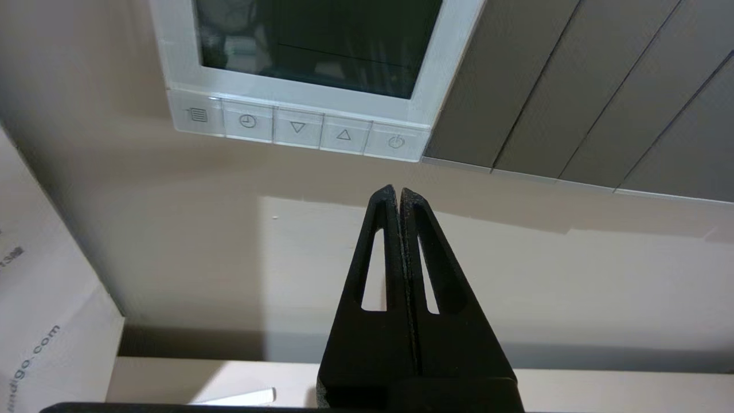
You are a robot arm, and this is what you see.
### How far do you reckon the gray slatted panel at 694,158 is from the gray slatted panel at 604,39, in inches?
2.9

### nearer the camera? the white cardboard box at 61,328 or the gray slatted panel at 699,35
gray slatted panel

